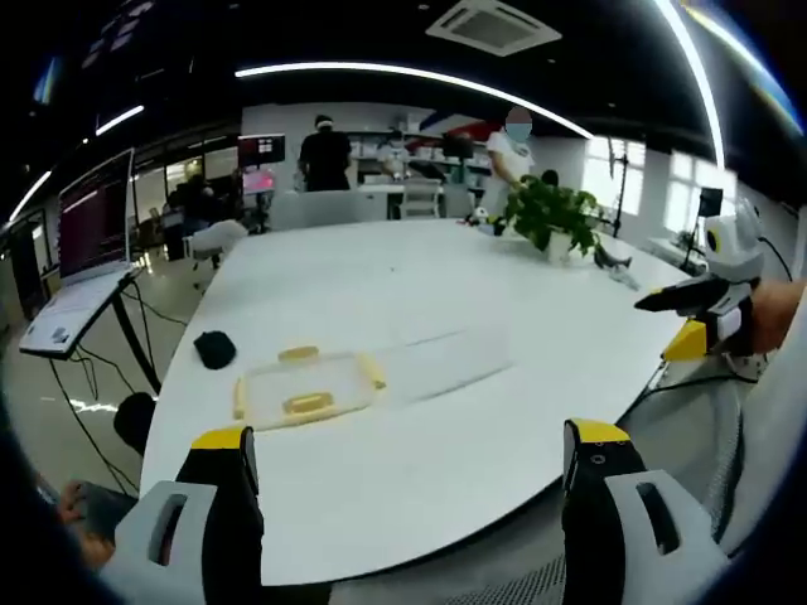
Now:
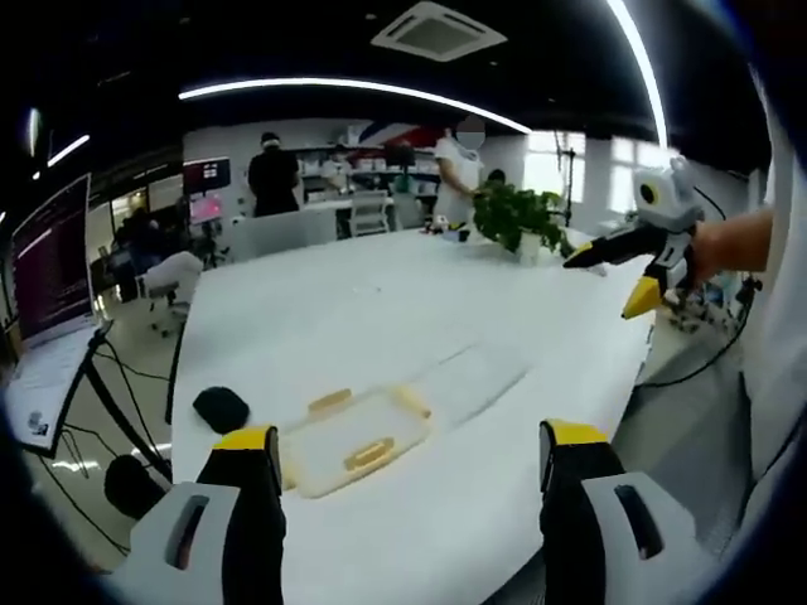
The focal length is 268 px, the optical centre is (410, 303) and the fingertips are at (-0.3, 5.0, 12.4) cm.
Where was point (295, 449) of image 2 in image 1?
[255, 390]
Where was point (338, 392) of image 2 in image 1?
[305, 347]
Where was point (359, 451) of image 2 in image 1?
[297, 398]
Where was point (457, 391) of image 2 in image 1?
[420, 371]
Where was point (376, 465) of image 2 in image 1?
[315, 417]
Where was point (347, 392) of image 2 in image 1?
[314, 349]
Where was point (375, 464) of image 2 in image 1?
[313, 415]
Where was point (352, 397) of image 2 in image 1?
[318, 356]
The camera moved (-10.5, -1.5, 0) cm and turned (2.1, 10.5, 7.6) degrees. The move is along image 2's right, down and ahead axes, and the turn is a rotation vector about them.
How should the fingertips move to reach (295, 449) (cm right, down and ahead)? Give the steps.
Match in image 1: (255, 390)
Lens distortion: too large to triangulate
Depth ≈ 26.2 cm
Right of the camera ≈ -13.7 cm
Down from the camera ≈ 17.4 cm
Offset = (right, down, depth) − fingertips = (-13.7, 17.4, 26.2) − (-0.3, 5.0, 12.4) = (-13.4, 12.4, 13.8) cm
If I closed now, would that point be between the fingertips? no
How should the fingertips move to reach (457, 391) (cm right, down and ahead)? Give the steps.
Match in image 1: (420, 371)
Lens distortion: small
With the camera's turn undone = (420, 371) rotated by (-2.1, -10.5, -7.6) degrees = (380, 383)
Shift in x = 380 − 457 = -77 px
Pixels from centre = 380 − 410 = -30 px
Depth = (focal length × move right − pixels from centre × move ahead) / shift = (268 × (-10.5) − (-30) × 0) / (-77) = (-2814 − 0) / (-77) = -2814 / (-77) = 36.5 cm
Right of the camera ≈ 6.7 cm
Down from the camera ≈ 12.6 cm
Offset = (right, down, depth) − fingertips = (6.7, 12.6, 36.5) − (-0.3, 5.0, 12.4) = (7.0, 7.6, 24.1) cm
If I closed now, would that point be between the fingertips? no
